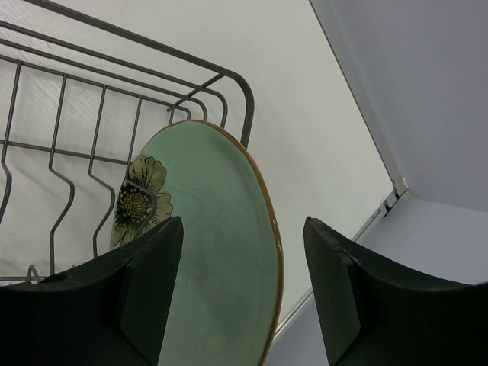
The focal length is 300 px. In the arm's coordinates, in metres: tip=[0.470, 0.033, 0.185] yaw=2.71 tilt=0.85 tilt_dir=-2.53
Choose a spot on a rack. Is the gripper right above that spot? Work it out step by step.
Rack: at (180, 95)
Going straight down, the gripper lands at: (156, 180)
Error right in the image ≈ 0.026 m
Error up in the image ≈ 0.084 m
Image right, in the arm's axes = (cos(yaw), sin(yaw)) = (cos(2.71), sin(2.71)) = (-0.908, 0.418)
Image up, in the arm's axes = (-sin(yaw), cos(yaw)) = (-0.418, -0.908)
Move = error right · image right + error up · image up = 0.026 · (-0.908, 0.418) + 0.084 · (-0.418, -0.908) = (-0.059, -0.065) m
New position = tip + move = (0.470, 0.033) + (-0.059, -0.065) = (0.411, -0.032) m
Length of the move = √((-0.059)² + (-0.065)²) = 0.088 m
Lined up (within 0.02 m)? 0.088 ≥ 0.02, so no
